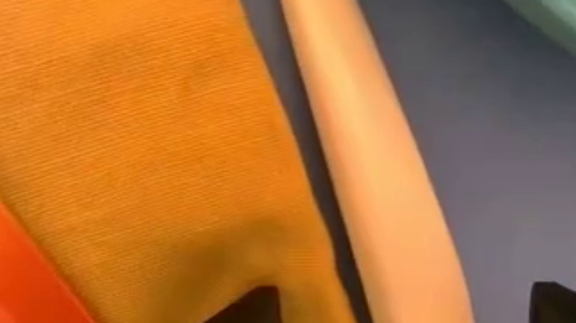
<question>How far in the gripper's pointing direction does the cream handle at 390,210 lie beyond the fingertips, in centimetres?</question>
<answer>about 0.6 cm</answer>
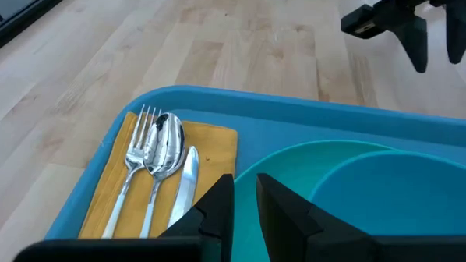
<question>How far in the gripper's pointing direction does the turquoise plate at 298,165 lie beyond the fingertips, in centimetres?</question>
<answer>about 12.0 cm</answer>
